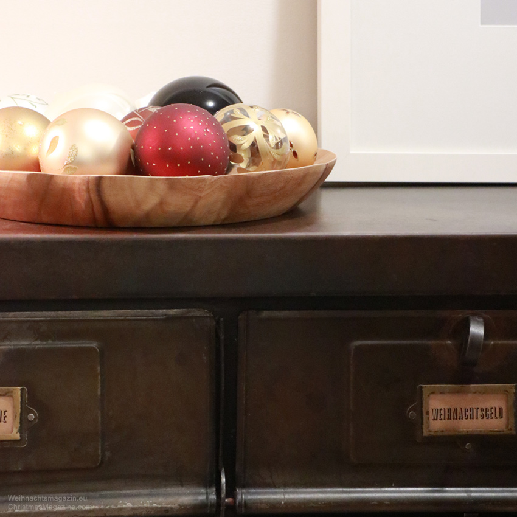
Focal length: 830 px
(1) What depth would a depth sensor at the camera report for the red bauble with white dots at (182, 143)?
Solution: about 676 millimetres
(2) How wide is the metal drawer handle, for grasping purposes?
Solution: about 15 millimetres
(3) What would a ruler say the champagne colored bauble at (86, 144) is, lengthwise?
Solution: about 76 millimetres
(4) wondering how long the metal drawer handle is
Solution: about 42 millimetres
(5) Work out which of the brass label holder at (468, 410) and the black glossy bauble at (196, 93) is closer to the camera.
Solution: the brass label holder
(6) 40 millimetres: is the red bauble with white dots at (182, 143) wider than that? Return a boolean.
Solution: true
